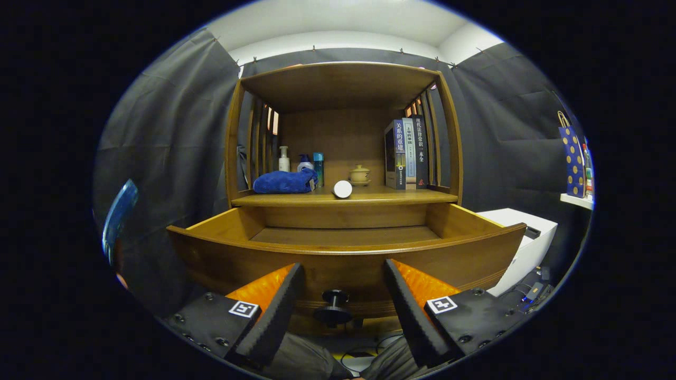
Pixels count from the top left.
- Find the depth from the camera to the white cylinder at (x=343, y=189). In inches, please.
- approximately 15.0 inches
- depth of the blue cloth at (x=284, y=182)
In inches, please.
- approximately 18.2 inches
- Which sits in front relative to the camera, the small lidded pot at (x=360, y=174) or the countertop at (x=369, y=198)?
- the countertop
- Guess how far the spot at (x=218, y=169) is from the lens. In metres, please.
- approximately 0.956 metres
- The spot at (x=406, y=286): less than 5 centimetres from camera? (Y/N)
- N
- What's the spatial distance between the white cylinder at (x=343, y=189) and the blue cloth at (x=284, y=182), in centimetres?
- approximately 18.5 centimetres
